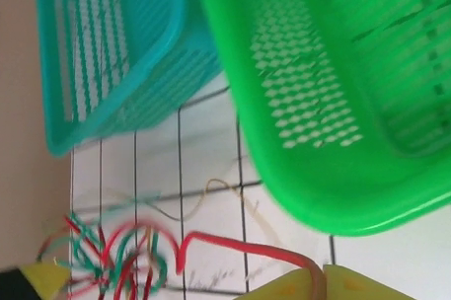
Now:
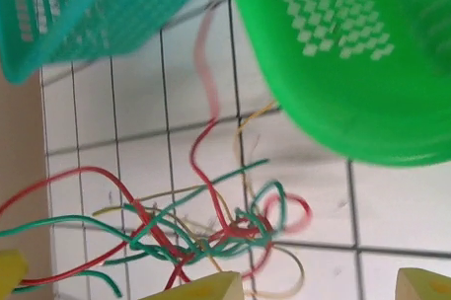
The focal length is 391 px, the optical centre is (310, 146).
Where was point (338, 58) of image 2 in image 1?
[312, 147]
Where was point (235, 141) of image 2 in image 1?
[238, 207]
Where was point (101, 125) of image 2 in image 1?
[122, 187]
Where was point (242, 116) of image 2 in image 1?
[244, 185]
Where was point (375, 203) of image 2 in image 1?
[351, 262]
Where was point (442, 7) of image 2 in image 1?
[399, 104]
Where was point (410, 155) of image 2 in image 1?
[352, 227]
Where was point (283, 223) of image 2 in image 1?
hidden
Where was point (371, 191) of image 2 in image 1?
[348, 252]
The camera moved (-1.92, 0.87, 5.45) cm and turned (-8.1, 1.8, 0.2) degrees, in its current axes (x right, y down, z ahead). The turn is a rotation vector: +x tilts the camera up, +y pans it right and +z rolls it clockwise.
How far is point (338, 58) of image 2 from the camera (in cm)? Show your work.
Same point in image 1: (312, 147)
Lens distortion: small
Corrected for the turn = (312, 147) rotated by (8.1, -1.8, -0.2) degrees = (300, 91)
Shift in x = 300 - 338 = -38 px
Pixels from centre = 300 - 310 = -10 px
Depth = (focal length * move right - pixels from centre * move ahead) / shift = (391 * (-1.92) - (-10) * 5.45) / (-38) = (-750.72 - (-54.5)) / (-38) = -696.22 / (-38) = 18.3 cm
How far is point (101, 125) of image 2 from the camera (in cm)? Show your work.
Same point in image 1: (122, 187)
Lens distortion: small
Corrected for the turn = (122, 187) rotated by (8.1, -1.8, -0.2) degrees = (108, 132)
Shift in x = 108 - 101 = 7 px, too small to triangulate
Depth ~ 45.6 cm
